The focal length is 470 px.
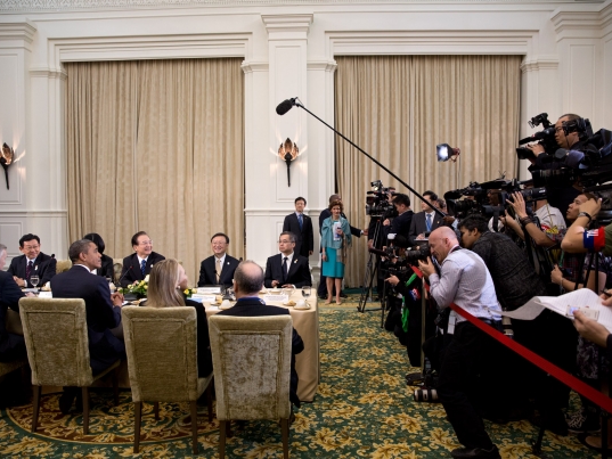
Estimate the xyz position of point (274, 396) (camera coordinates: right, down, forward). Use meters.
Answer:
(-0.17, 0.89, 2.50)

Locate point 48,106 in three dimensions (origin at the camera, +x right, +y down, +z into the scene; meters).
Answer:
(-4.23, -2.02, 7.69)

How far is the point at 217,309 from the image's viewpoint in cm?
339

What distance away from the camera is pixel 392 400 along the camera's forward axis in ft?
11.1

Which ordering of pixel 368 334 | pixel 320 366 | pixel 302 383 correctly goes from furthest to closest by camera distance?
pixel 368 334, pixel 320 366, pixel 302 383

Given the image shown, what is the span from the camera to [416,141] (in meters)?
7.76

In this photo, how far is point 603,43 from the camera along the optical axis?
23.5 ft

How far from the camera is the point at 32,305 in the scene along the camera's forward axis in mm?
2814

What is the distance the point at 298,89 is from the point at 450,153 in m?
2.55

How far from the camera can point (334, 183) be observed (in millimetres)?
7753

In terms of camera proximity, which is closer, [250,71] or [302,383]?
[302,383]

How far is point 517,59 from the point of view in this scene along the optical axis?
25.0 feet

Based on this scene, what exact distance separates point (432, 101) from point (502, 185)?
506 cm

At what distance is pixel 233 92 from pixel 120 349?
554 centimetres

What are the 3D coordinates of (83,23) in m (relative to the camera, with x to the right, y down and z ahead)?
(-3.59, -3.33, 7.56)

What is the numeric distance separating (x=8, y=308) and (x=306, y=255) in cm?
435

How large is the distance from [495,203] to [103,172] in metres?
6.73

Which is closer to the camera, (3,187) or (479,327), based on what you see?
(479,327)

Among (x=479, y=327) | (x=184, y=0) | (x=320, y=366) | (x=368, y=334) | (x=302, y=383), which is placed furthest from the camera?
(x=184, y=0)

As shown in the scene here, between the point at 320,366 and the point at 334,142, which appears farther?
the point at 334,142

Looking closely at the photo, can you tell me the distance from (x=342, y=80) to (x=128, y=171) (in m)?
3.89

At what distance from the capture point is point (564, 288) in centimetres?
298

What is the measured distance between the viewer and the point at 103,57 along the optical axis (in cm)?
768
